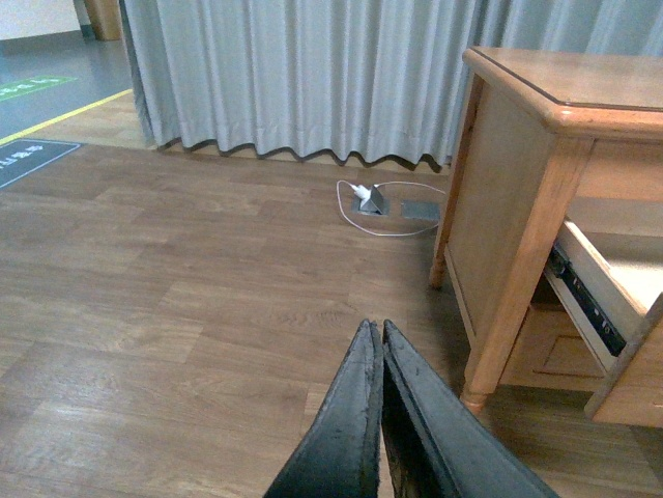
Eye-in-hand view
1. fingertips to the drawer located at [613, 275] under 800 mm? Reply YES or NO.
YES
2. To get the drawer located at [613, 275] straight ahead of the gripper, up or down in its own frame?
down
